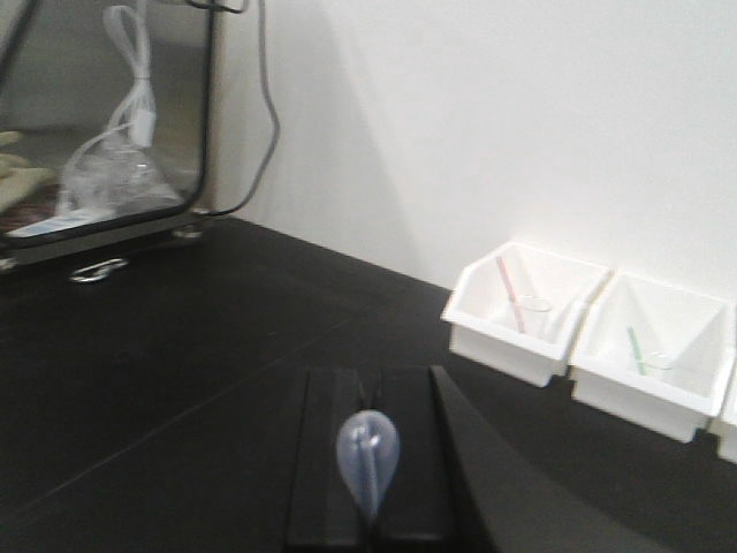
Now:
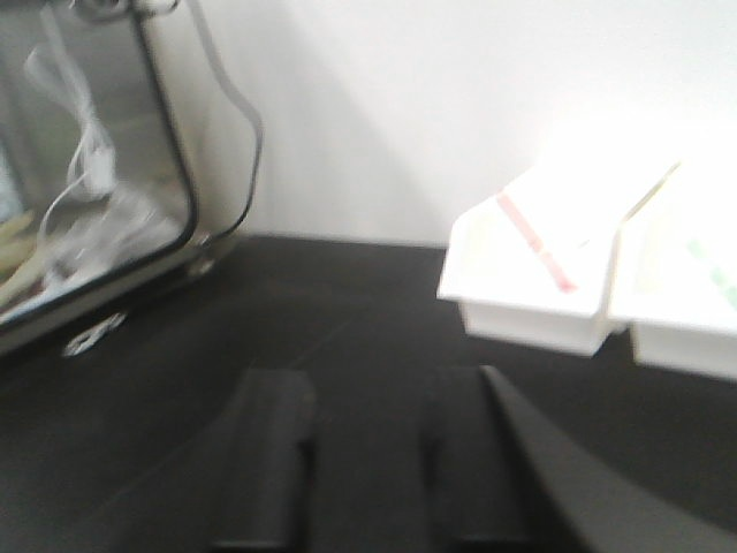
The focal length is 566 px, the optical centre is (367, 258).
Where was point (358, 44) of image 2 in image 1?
[397, 98]
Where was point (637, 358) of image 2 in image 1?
[574, 396]
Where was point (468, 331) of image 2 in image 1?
[451, 348]
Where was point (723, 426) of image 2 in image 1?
[629, 449]
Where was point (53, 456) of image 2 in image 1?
[104, 374]
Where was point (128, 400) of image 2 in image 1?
[159, 340]
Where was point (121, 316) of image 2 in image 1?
[123, 261]
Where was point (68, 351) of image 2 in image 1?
[76, 280]
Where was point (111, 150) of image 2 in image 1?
[153, 111]
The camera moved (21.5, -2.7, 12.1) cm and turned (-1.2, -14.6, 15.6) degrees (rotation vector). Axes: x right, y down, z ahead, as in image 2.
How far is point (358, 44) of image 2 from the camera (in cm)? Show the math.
In image 1: (397, 98)
Lens distortion: small
With the camera's turn undone = (397, 98) rotated by (1.2, 14.6, -15.6) degrees = (497, 57)
Shift in x = 497 - 358 = 139 px
Pixels from centre = 497 - 367 = 130 px
Depth = (focal length * move right - pixels from centre * move ahead) / shift = (566 * 21.5 - 130 * 12.1) / 139 = (12169 - 1573) / 139 = 10596 / 139 = 76.2 cm
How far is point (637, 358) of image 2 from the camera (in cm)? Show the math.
In image 1: (574, 396)
Lens distortion: small
With the camera's turn undone = (574, 396) rotated by (1.2, 14.6, -15.6) degrees = (790, 312)
Shift in x = 790 - 637 = 153 px
Pixels from centre = 790 - 367 = 423 px
Depth = (focal length * move right - pixels from centre * move ahead) / shift = (566 * 21.5 - 423 * 12.1) / 153 = (12169 - 5118.3) / 153 = 7050.7 / 153 = 46.1 cm
